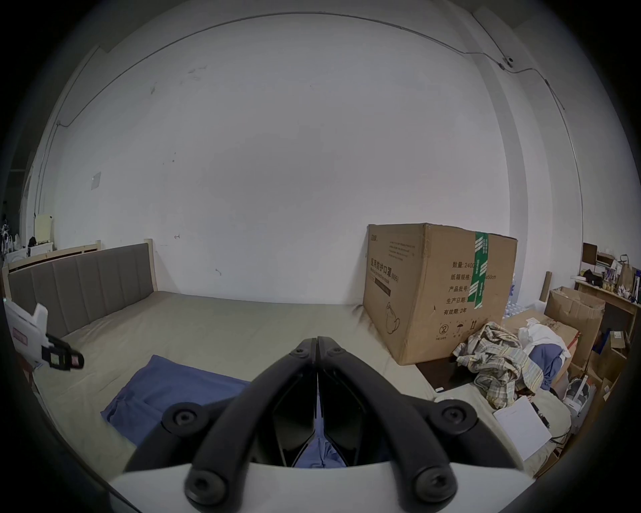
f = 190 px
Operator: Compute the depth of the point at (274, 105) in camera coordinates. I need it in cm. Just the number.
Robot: 95.5
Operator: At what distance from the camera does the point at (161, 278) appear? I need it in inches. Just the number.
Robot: 43.1
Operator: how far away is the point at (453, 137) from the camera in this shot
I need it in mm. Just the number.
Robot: 999
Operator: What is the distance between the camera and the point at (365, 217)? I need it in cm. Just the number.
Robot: 108.9
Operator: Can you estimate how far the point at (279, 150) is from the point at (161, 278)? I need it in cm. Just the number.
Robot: 124.9
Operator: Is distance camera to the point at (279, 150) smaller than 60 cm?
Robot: Nope.
